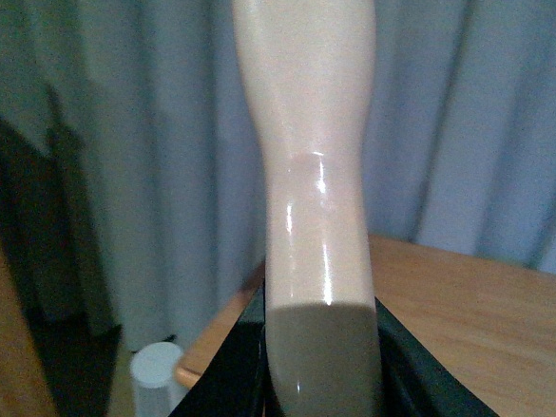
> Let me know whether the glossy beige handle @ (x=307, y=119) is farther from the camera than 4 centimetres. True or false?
True.
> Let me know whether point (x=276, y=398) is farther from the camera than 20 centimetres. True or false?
False.
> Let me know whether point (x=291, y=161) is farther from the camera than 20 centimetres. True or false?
False.
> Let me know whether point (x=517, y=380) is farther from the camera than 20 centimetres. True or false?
True.
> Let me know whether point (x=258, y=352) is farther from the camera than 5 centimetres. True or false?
True.
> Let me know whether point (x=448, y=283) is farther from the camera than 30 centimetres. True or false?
True.
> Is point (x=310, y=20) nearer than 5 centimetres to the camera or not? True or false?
False.
